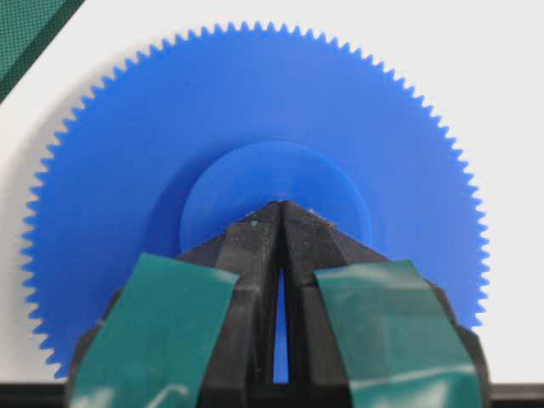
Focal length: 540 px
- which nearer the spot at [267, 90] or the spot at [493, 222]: spot at [267, 90]
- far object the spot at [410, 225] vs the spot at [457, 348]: spot at [410, 225]
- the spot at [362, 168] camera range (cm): 15.3
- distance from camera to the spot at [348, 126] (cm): 15.4
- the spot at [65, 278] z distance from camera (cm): 13.9
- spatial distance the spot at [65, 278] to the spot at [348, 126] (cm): 8.7
